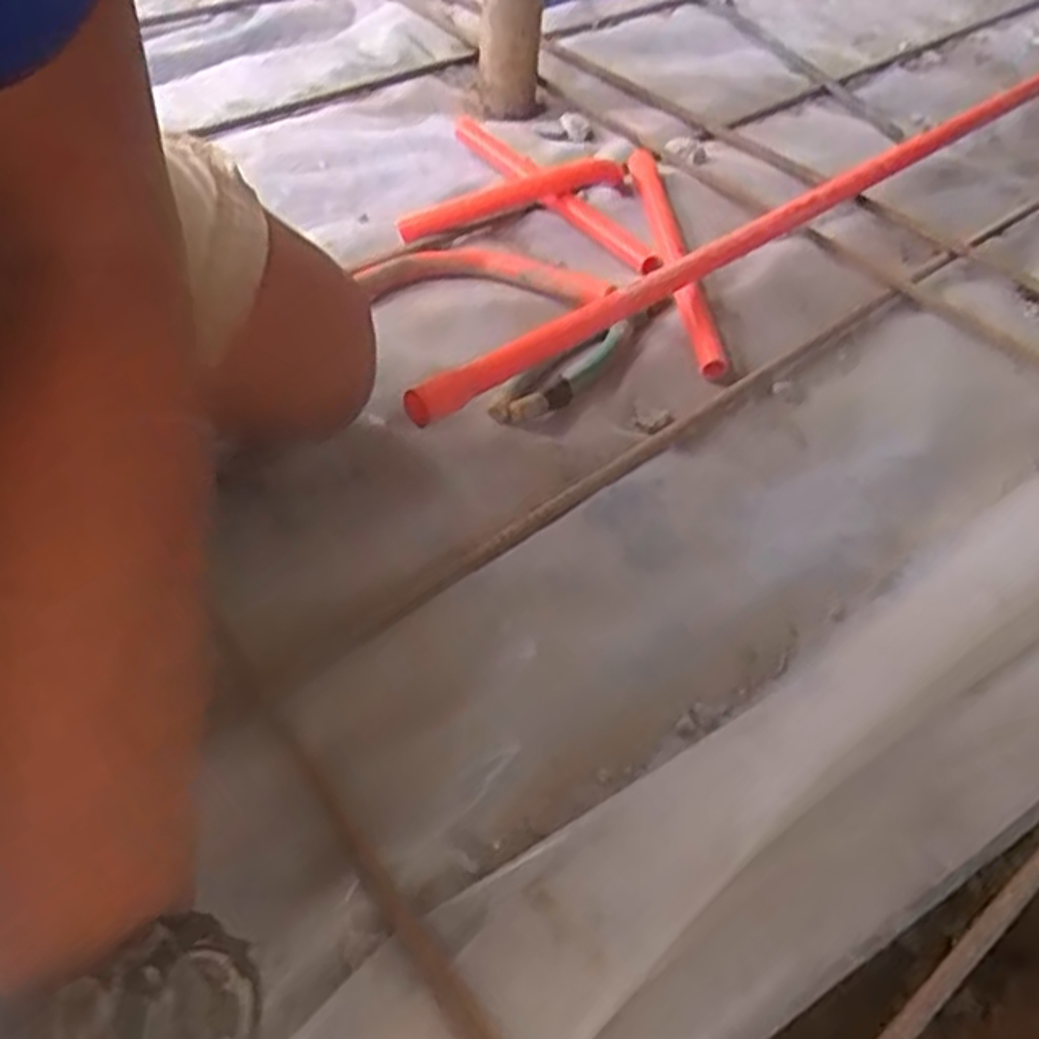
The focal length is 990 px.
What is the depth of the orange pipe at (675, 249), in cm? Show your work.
Endpoints: (634, 149), (719, 378)
True span ≈ 20.1 cm
Span in the image = √((719 − 634)² + (378 − 149)²) = 244 px
Depth = focal length × true span / span in the image = 990 × 20.1 / 244 = 81.6 cm
